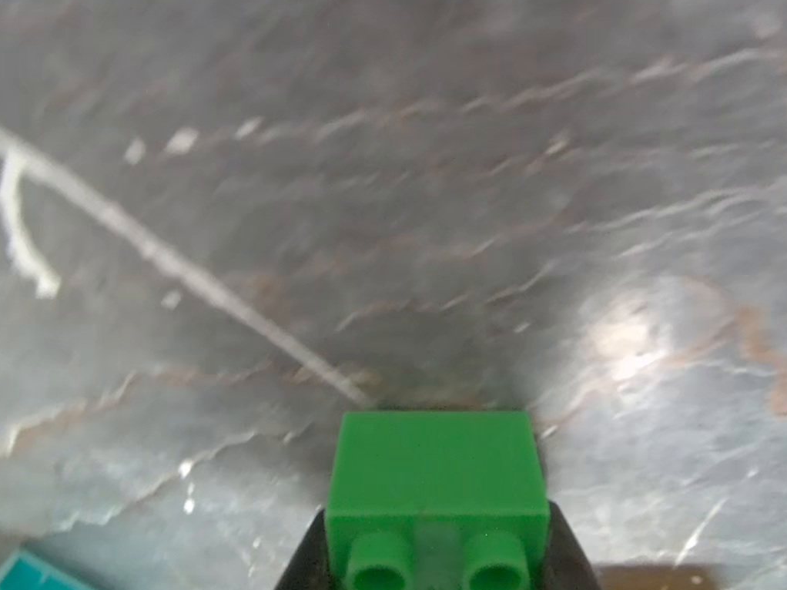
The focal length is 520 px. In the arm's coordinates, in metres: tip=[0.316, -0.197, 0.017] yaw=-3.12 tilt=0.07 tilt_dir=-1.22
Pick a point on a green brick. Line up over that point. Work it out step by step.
Green brick: at (437, 494)
Where the gripper would land: (437, 541)
Offset right in the image ≈ 0.001 m
Offset up in the image ≈ 0.025 m
Image right, in the arm's axes = (cos(yaw), sin(yaw)) = (cos(-3.12), sin(-3.12)) = (-1.000, -0.022)
Image up, in the arm's axes = (-sin(yaw), cos(yaw)) = (0.022, -1.000)
Move = offset right × image right + offset up × image up = 0.001 × (-1.000, -0.022) + 0.025 × (0.022, -1.000) = (0.000, -0.025) m
Goal = tip + move = (0.316, -0.197) + (0.000, -0.025) = (0.316, -0.222) m
Length of the move = √(0.000² + (-0.025)²) = 0.025 m
Lined up before the move (within 0.02 m)? 0.025 ≥ 0.02, so no
